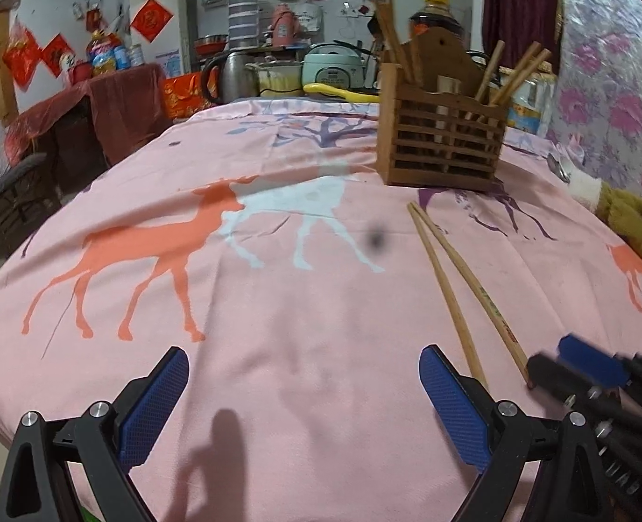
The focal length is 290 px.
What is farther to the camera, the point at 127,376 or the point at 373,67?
the point at 373,67

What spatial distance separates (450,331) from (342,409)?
0.085 metres

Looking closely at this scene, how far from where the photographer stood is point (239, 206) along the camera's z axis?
265 millimetres

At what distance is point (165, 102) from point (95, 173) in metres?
0.822

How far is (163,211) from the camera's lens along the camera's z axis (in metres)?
0.250

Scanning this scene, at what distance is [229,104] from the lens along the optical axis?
0.591 meters

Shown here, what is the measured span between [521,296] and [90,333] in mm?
316

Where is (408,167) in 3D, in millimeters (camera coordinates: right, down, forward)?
(98, -104, 297)

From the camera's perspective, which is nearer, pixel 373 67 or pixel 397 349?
pixel 397 349

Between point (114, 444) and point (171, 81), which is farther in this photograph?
point (171, 81)

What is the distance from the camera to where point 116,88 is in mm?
1128

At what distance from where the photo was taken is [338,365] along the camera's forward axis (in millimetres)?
145

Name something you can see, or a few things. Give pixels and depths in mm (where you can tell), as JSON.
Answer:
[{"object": "chair", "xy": [10, 193]}, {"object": "spoon", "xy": [558, 168]}, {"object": "slatted wooden utensil holder", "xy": [439, 137], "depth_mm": 276}, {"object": "kettle", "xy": [234, 74], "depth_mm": 837}, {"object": "pink deer-print tablecloth", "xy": [257, 324], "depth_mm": 163}, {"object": "brown plush toy", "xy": [626, 217]}]

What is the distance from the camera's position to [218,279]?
7.41 inches

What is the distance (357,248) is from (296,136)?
29.1 cm

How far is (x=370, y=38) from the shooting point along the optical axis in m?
1.865

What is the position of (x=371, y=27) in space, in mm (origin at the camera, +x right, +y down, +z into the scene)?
(449, -1933, 1769)

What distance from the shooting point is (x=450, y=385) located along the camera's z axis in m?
0.086
